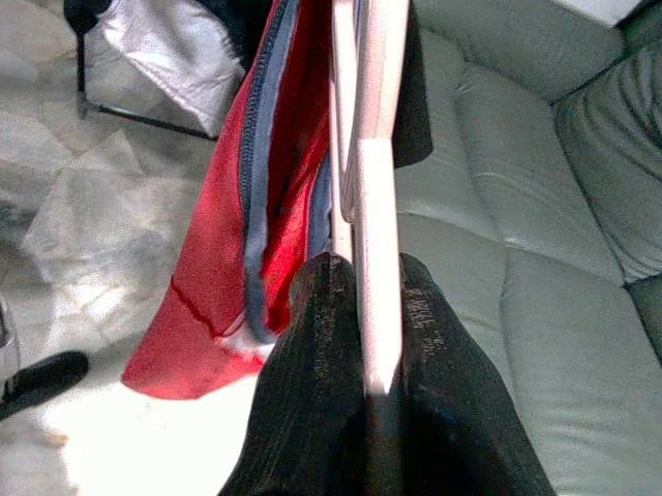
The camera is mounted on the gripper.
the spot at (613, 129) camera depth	821 millimetres.
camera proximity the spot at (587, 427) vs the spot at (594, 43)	The spot at (587, 427).
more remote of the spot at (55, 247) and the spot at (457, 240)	The spot at (55, 247).
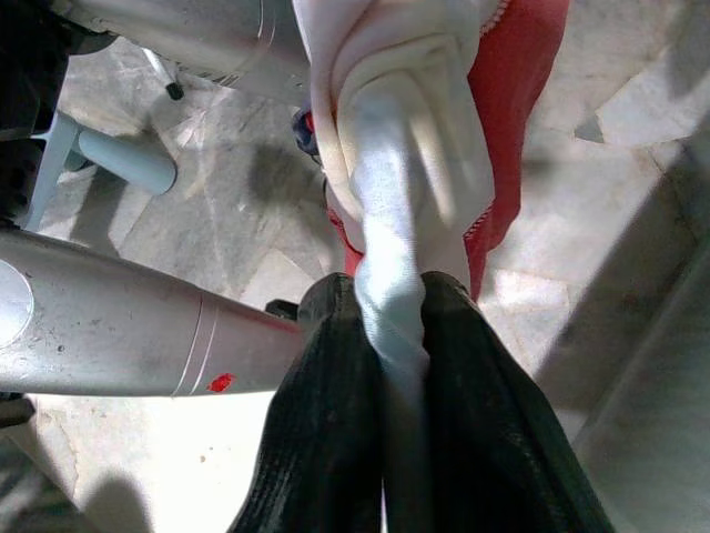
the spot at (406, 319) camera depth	67 millimetres.
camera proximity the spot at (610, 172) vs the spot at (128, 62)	The spot at (610, 172).
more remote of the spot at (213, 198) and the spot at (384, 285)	The spot at (213, 198).
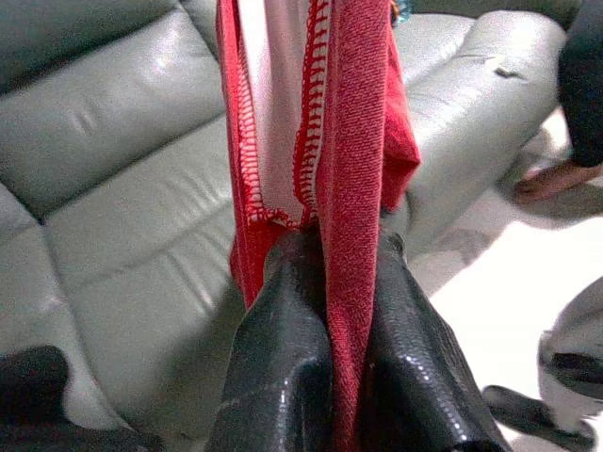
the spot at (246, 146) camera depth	125 millimetres.
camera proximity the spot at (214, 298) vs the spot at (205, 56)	The spot at (214, 298).
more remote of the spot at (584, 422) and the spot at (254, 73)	The spot at (584, 422).
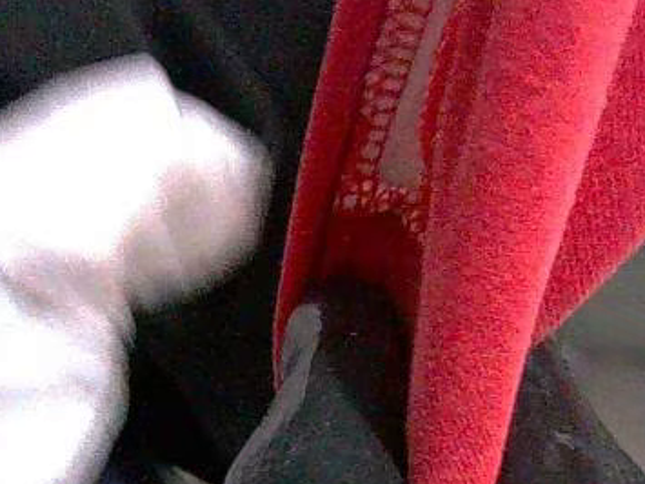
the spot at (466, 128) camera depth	58 millimetres.
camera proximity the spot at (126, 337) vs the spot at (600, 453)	The spot at (600, 453).
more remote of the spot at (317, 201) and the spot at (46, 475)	The spot at (46, 475).
